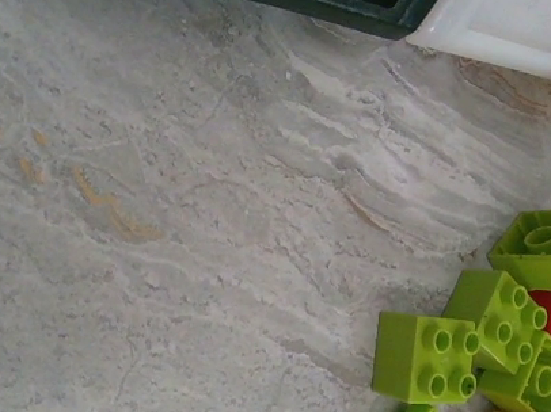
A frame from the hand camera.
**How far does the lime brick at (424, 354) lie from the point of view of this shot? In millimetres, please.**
191 millimetres

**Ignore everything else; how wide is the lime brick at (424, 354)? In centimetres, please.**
3.7 centimetres

